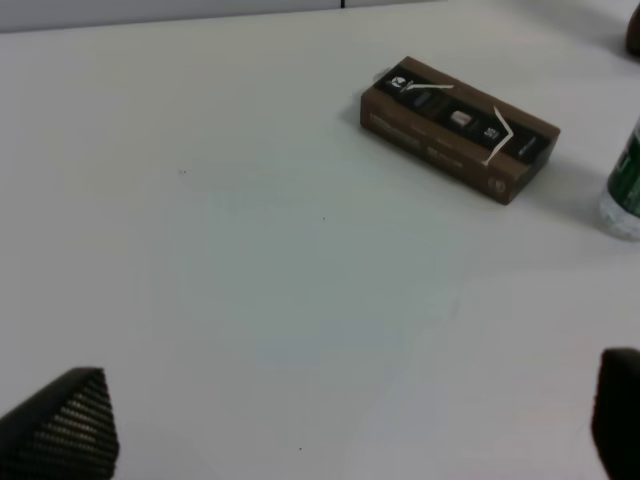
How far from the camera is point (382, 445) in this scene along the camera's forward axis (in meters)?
0.361

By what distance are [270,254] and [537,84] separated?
31.5 centimetres

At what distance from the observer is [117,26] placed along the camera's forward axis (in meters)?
0.653

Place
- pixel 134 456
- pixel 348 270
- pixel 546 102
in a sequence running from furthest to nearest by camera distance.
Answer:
pixel 546 102, pixel 348 270, pixel 134 456

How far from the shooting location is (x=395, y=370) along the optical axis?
1.287ft

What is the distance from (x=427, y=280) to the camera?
0.437 meters

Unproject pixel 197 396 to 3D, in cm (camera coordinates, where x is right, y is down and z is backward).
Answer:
(-7.6, 10.0, -38.3)

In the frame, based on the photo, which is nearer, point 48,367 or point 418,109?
point 48,367

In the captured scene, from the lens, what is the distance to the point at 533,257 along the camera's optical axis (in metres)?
0.450

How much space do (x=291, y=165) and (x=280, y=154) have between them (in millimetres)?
17

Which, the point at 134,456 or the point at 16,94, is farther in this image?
the point at 16,94

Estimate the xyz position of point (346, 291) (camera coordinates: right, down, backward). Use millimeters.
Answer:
(19, 39, -432)

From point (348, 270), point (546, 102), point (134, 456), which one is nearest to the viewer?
point (134, 456)

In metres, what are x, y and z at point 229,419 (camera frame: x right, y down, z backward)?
(-0.055, 0.112, -0.373)

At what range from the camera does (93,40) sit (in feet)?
2.088

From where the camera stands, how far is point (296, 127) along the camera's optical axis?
1.786 ft

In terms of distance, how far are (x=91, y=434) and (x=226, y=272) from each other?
1.095 ft

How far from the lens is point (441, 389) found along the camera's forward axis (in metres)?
0.384

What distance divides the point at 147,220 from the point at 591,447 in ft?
1.127

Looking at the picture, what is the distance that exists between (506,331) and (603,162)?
0.196 meters

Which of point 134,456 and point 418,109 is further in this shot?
point 418,109

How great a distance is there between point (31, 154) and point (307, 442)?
0.349 m

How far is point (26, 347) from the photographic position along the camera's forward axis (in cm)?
40.7
